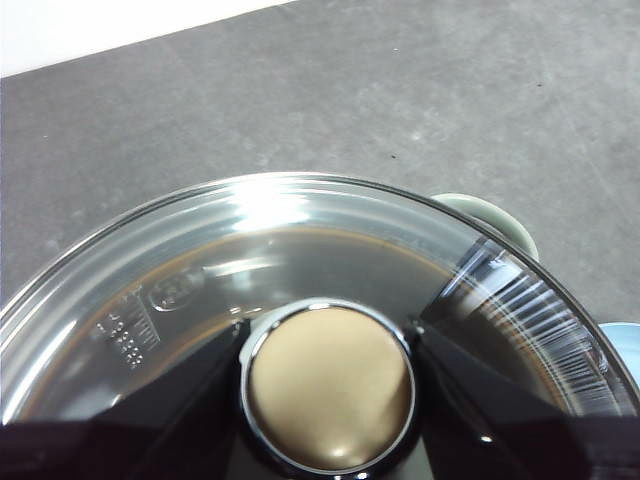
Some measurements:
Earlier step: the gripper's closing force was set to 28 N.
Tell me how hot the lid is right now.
I can't tell the lid's temperature from a photo.
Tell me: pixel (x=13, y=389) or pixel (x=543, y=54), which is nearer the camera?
Pixel (x=13, y=389), I think.
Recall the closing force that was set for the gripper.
The gripper's closing force was set to 28 N.
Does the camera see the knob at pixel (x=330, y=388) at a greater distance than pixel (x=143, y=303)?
No
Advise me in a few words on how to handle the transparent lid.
Grip its knob firmly and lift gently.
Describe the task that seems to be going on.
The gripper seems to be grasping a lid by its knob, to lift it or set it down.
